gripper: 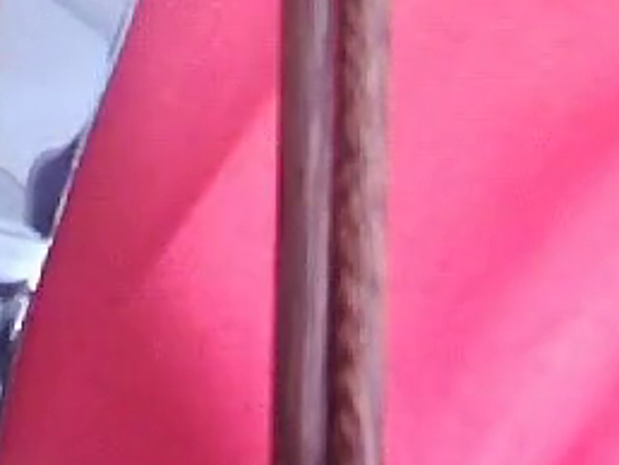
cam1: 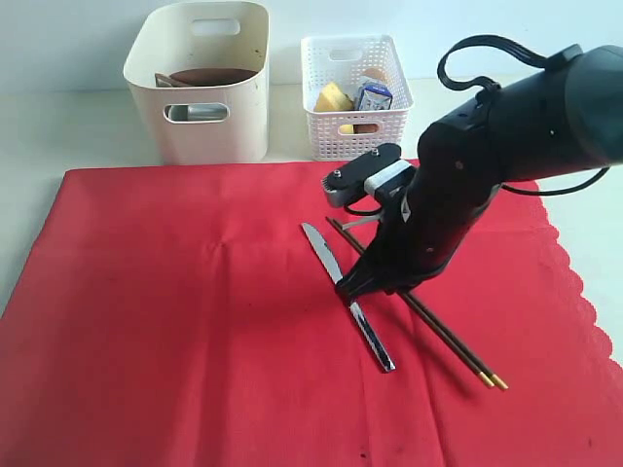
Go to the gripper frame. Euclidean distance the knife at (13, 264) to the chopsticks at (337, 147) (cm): 5
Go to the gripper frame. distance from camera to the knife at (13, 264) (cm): 13
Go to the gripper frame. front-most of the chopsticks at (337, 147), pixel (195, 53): chopsticks at (337, 147)
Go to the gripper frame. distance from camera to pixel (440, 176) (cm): 14
